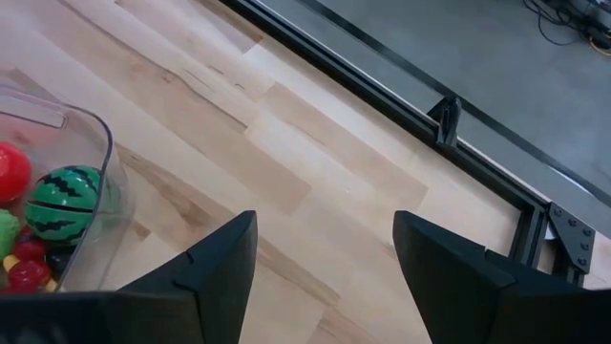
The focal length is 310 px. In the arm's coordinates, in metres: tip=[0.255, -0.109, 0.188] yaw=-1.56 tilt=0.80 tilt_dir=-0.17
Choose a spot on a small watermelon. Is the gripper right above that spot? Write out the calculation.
Small watermelon: at (62, 203)
Going straight down, the gripper lands at: (277, 276)
Error right in the image ≈ -0.164 m
Error up in the image ≈ 0.041 m
Image right, in the arm's axes = (cos(yaw), sin(yaw)) = (cos(-1.56), sin(-1.56)) = (0.011, -1.000)
Image up, in the arm's axes = (-sin(yaw), cos(yaw)) = (1.000, 0.011)
Move = error right × image right + error up × image up = -0.164 × (0.011, -1.000) + 0.041 × (1.000, 0.011) = (0.039, 0.164) m
Goal = tip + move = (0.255, -0.109) + (0.039, 0.164) = (0.294, 0.055) m
Length of the move = √(0.039² + 0.164²) = 0.169 m
Lined up (within 0.02 m)? 0.169 ≥ 0.02, so no
